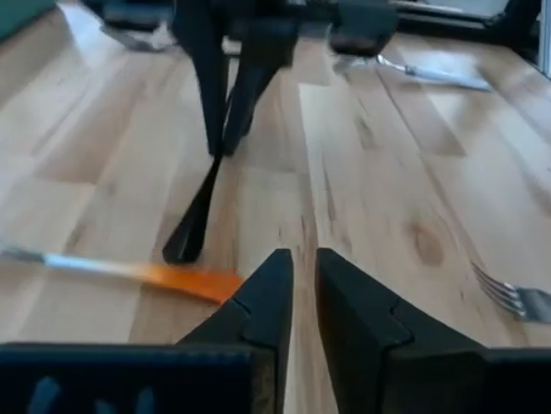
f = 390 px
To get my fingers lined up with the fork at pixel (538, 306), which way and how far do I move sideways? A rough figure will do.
Compared with the fingertips, the fork at pixel (538, 306) sits off to the side by 13 centimeters to the right.
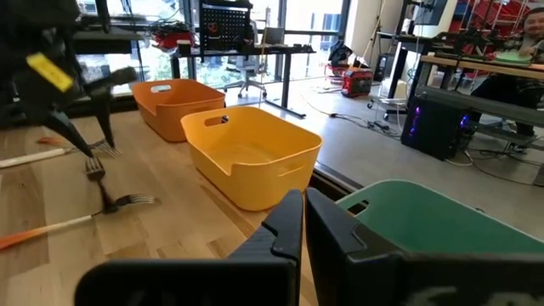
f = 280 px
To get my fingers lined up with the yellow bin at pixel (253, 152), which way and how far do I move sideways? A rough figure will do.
Compared with the fingertips, the yellow bin at pixel (253, 152) sits off to the side by 5 centimeters to the left.
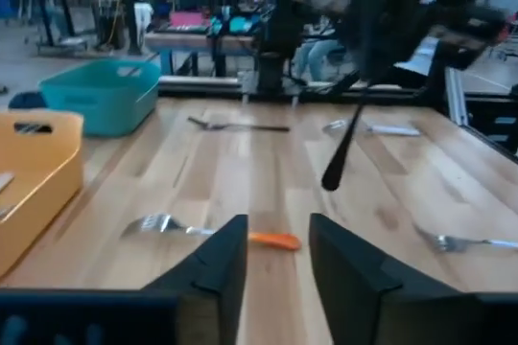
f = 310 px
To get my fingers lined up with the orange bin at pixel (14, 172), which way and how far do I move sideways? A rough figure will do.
Compared with the fingertips, the orange bin at pixel (14, 172) sits off to the side by 30 centimeters to the left.
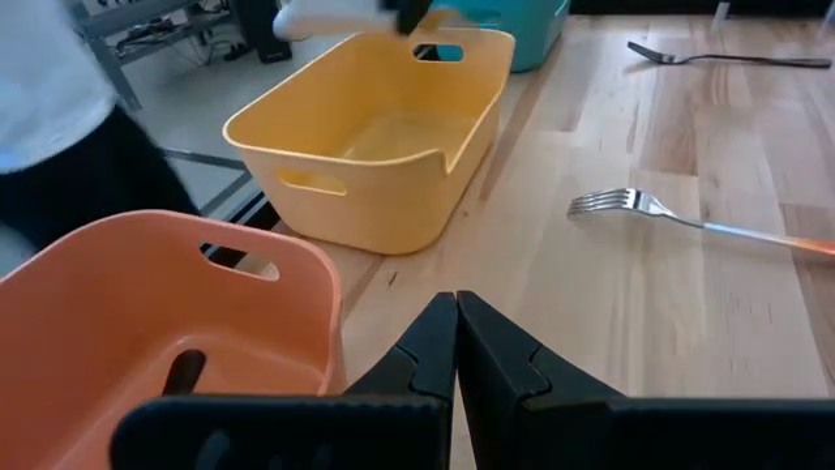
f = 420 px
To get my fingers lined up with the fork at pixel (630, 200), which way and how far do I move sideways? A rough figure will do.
Compared with the fingertips, the fork at pixel (630, 200) sits off to the side by 12 centimeters to the right.
